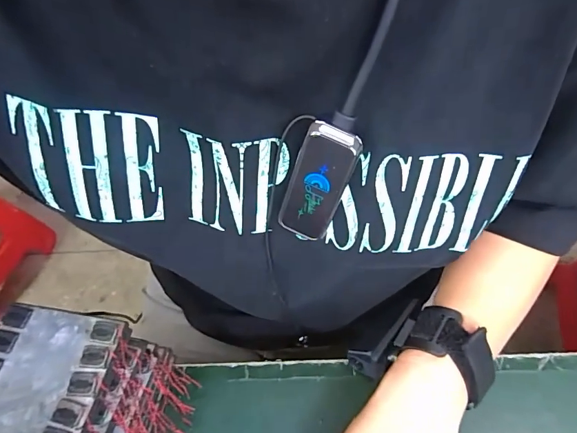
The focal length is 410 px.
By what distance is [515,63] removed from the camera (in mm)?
175

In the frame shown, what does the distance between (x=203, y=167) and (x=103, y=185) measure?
51 mm

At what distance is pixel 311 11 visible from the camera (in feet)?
0.514

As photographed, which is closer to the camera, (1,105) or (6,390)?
(1,105)

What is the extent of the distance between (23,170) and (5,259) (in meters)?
1.113

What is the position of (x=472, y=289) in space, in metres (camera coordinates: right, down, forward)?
(0.122, 0.049, 0.260)

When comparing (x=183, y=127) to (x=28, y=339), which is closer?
(x=183, y=127)

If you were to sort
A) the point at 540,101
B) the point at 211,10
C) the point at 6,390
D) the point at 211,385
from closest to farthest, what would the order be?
the point at 211,10 < the point at 540,101 < the point at 6,390 < the point at 211,385

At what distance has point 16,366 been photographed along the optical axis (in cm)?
26.3

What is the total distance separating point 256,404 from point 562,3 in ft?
1.018

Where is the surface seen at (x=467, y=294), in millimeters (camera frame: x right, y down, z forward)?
(119, 52, 262)

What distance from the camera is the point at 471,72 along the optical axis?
0.178 meters

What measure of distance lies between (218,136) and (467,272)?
0.190 metres

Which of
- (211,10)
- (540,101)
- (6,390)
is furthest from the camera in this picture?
(6,390)

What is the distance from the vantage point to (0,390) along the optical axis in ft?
0.842

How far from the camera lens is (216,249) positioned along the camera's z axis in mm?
251

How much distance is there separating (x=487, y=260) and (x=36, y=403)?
0.290 metres

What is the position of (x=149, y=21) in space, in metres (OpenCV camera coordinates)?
(-0.053, -0.075, 0.161)

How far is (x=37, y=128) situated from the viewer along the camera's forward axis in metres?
0.195

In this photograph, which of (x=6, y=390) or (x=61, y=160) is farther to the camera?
(x=6, y=390)

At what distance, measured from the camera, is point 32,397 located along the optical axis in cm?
25.2

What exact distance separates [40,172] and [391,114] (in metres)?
0.171

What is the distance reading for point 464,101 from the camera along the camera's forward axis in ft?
0.605
